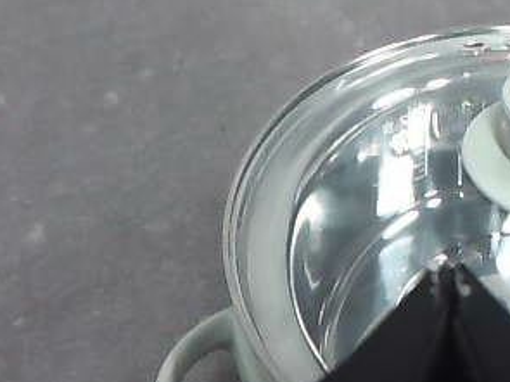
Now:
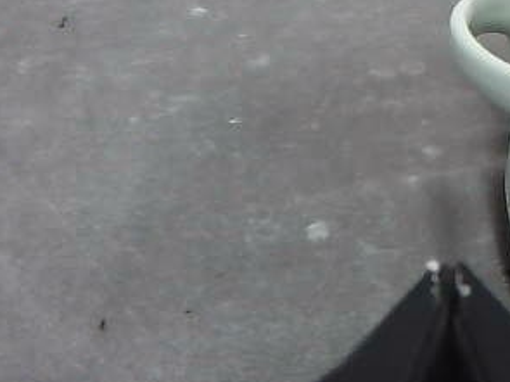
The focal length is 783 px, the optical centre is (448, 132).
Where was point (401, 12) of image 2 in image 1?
[171, 134]
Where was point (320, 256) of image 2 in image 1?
out of view
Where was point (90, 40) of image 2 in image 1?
out of view
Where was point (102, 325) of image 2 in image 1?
out of view
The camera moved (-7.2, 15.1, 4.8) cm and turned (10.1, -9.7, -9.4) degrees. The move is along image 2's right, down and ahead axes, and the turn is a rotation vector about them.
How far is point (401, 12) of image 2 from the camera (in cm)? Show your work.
Match in image 1: (171, 134)
Lens distortion: small
Corrected for the turn = (171, 134) rotated by (-10.1, 9.7, 9.4) degrees = (303, 237)
Parallax in y = 237 − 12 = 225 px
Pixels from centre = 237 − 132 = 105 px
Depth = (focal length × move down − pixels from centre × move ahead) / parallax = (783 × 15.1 − 105 × 4.8) / 225 = (11823.3 − 504) / 225 = 11319.3 / 225 = 50.3 cm
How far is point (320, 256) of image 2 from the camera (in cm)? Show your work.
Match in image 1: out of view, so can't triangulate
Estimated depth ≈ 31.1 cm
